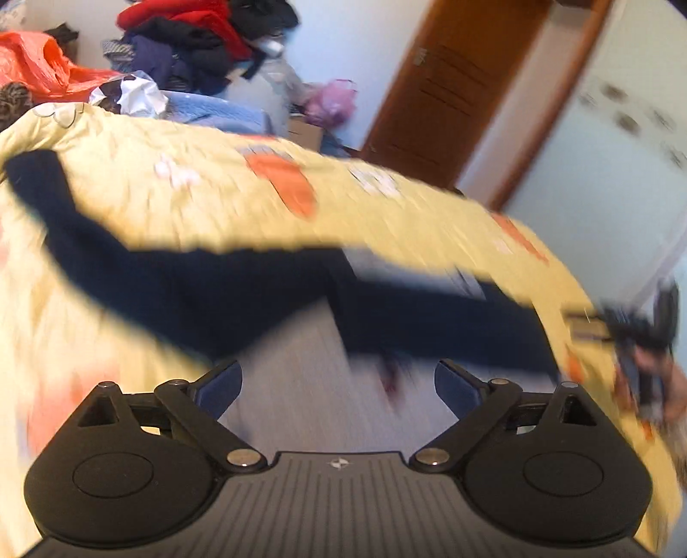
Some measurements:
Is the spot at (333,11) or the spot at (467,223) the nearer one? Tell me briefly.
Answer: The spot at (467,223) is closest.
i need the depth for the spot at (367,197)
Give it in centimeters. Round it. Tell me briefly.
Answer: About 50 centimeters.
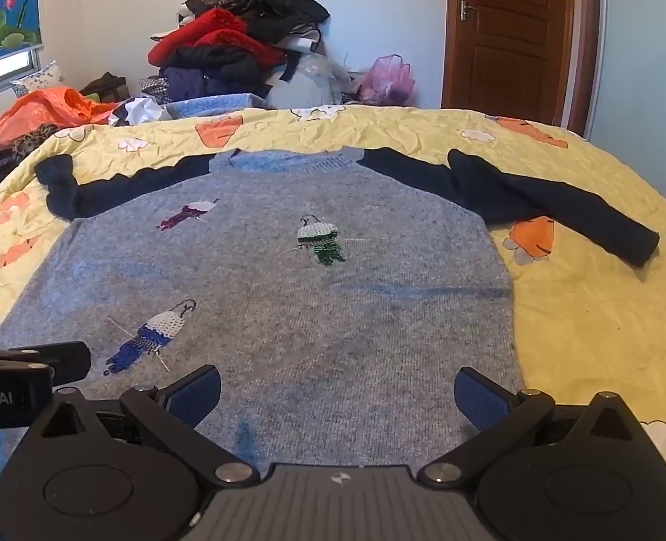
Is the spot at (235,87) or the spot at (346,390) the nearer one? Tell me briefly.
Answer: The spot at (346,390) is closest.
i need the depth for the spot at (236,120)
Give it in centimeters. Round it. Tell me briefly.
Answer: About 62 centimeters.
